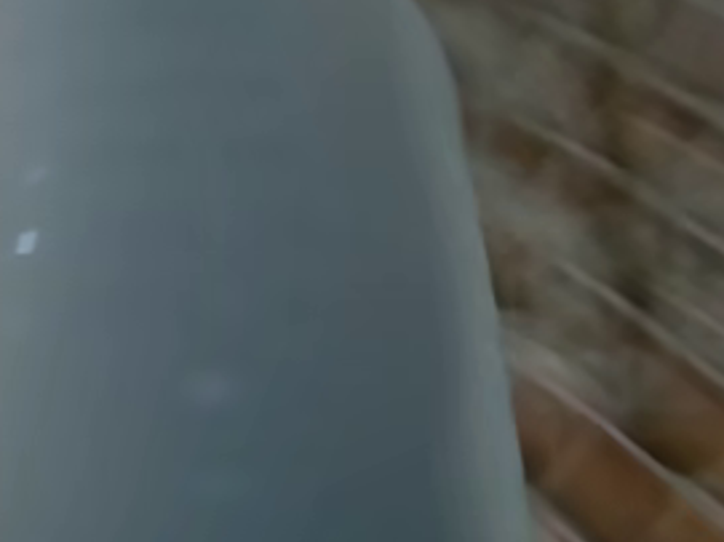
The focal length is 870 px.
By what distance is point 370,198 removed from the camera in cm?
7.5

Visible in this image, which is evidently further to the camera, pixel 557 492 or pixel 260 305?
pixel 557 492

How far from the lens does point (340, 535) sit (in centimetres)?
6.3

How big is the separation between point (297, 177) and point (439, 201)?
0.051 feet

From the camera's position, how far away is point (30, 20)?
0.079 metres

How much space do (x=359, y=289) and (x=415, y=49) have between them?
0.031 meters

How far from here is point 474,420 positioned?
0.245ft

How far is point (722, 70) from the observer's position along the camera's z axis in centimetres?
37.8

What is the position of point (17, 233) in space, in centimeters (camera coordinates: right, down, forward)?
(-2.9, -0.3, 6.8)

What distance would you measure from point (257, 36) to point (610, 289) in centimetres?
30.6

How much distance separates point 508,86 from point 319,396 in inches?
14.21

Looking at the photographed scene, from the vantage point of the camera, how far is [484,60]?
0.417 m

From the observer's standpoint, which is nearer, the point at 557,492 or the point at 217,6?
the point at 217,6

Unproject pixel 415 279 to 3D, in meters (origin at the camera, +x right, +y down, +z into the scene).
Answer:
(0.004, 0.001, 0.075)

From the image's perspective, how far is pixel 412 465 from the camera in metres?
0.068

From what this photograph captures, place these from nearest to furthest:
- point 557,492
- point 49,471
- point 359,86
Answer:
1. point 49,471
2. point 359,86
3. point 557,492

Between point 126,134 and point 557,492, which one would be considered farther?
point 557,492

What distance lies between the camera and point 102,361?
0.063m

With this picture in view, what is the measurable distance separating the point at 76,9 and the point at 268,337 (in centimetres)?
3.7

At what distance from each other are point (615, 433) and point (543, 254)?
0.251ft

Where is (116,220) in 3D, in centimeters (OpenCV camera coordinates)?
(-2.0, -0.4, 6.8)

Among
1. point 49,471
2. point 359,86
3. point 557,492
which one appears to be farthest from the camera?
point 557,492

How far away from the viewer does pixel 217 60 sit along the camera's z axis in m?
0.075
